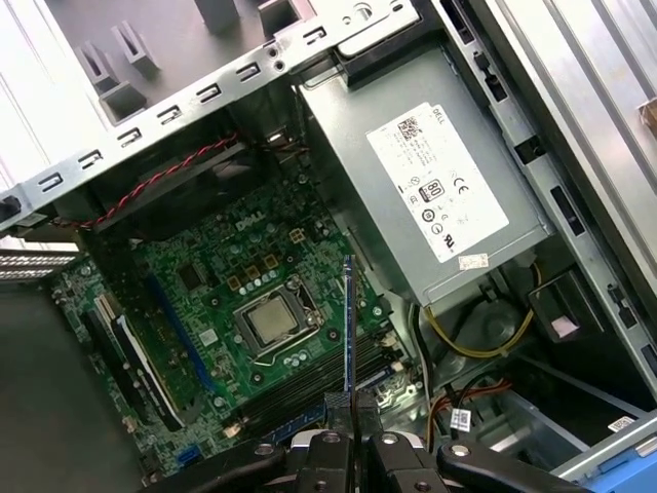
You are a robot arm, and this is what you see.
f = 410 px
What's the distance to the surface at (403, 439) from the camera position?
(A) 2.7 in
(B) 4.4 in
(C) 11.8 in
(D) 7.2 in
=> (B)
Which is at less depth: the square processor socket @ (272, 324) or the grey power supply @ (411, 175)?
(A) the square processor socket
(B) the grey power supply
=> (B)
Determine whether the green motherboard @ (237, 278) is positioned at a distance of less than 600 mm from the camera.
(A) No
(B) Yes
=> (B)
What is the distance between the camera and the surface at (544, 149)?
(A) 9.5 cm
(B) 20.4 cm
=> (B)
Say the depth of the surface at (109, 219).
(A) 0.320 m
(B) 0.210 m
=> (B)
